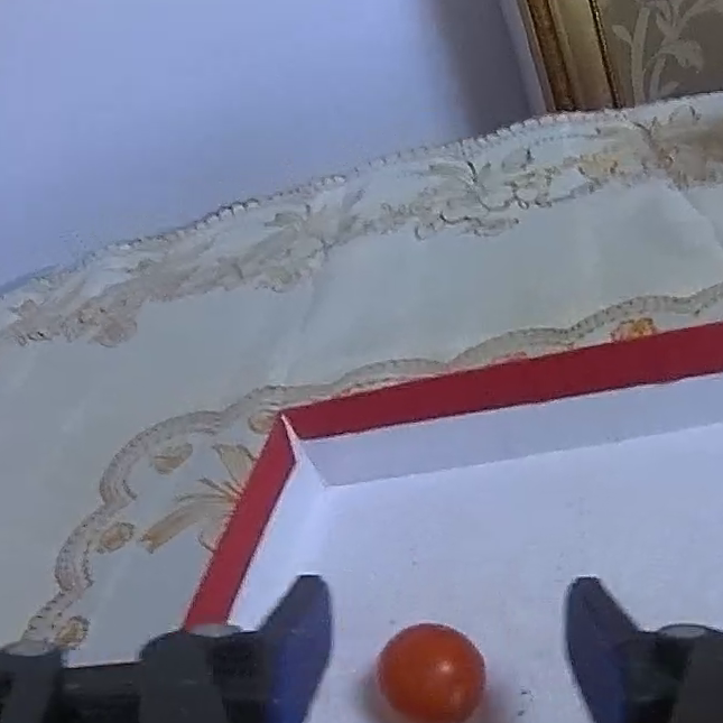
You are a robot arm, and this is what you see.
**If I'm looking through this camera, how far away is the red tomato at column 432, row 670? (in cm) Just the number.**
19.4

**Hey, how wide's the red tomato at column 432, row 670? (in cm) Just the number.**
2.7

